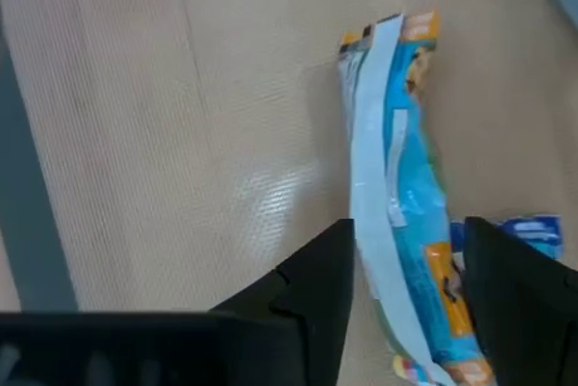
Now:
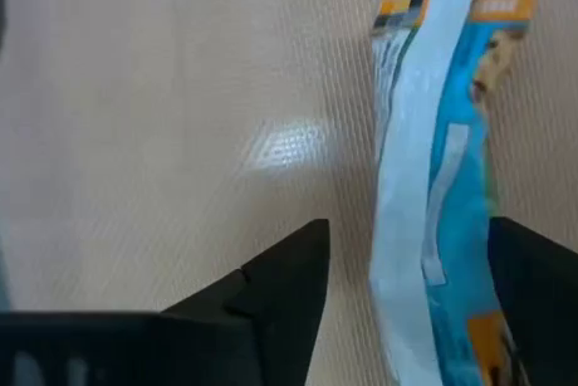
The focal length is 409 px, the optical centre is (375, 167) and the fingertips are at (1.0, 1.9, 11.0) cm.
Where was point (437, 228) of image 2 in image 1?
[396, 186]
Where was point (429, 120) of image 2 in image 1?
[379, 109]
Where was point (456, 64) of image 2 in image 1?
[394, 70]
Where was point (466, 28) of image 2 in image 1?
[398, 46]
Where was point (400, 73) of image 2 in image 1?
[358, 81]
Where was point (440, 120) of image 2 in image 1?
[387, 108]
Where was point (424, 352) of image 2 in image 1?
[394, 273]
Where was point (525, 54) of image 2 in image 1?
[441, 61]
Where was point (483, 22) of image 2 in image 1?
[409, 41]
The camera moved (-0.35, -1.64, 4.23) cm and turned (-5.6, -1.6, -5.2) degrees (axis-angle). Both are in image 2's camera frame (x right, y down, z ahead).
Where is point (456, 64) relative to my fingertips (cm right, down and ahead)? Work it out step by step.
Match in image 1: (394, 70)
Lens distortion: small
Without the rotation = (394, 70) rotated by (5.6, 1.6, 5.2) degrees = (417, 29)
Disparity in x = 417 - 456 = -39 px
Pixels from centre = 417 - 375 = 42 px
Depth = (focal length × move right - pixels from centre × move ahead) / disparity = (409 × (-0.35) - 42 × 4.23) / (-39) = (-143.15 - 177.66) / (-39) = -320.81 / (-39) = 8.2 cm
Right of the camera = (x - centre x) × depth / focal length = (456 - 375) × 8.2 / 409 = 1.6 cm
Down from the camera = (y - centre y) × depth / focal length = (64 - 167) × 8.2 / 409 = -2.1 cm
Offset = (right, down, depth) - fingertips = (1.6, -2.1, 8.2) - (1.0, 1.9, 11.0) = (0.6, -4.0, -2.8) cm
Between the fingers? no
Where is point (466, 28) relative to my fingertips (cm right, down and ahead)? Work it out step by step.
Match in image 1: (398, 46)
Lens distortion: small
Without the rotation = (398, 46) rotated by (5.6, 1.6, 5.2) degrees = (424, 4)
Disparity in x = 424 - 466 = -42 px
Pixels from centre = 424 - 375 = 49 px
Depth = (focal length × move right - pixels from centre × move ahead) / disparity = (409 × (-0.35) - 49 × 4.23) / (-42) = (-143.15 - 207.27) / (-42) = -350.42 / (-42) = 8.3 cm
Right of the camera = (x - centre x) × depth / focal length = (466 - 375) × 8.3 / 409 = 1.8 cm
Down from the camera = (y - centre y) × depth / focal length = (28 - 167) × 8.3 / 409 = -2.8 cm
Offset = (right, down, depth) - fingertips = (1.8, -2.8, 8.3) - (1.0, 1.9, 11.0) = (0.8, -4.7, -2.7) cm
Between the fingers? no
